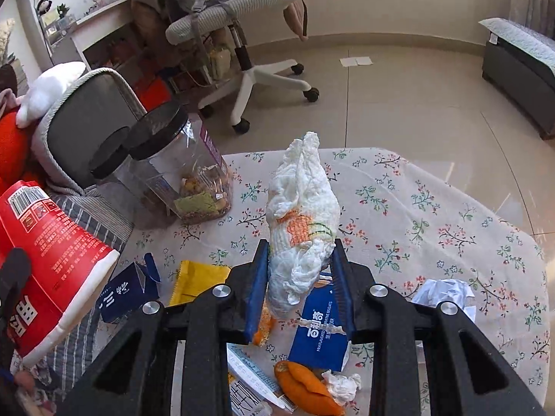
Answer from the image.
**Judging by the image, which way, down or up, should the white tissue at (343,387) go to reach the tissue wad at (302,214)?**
Up

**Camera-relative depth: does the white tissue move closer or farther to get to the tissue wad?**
Closer

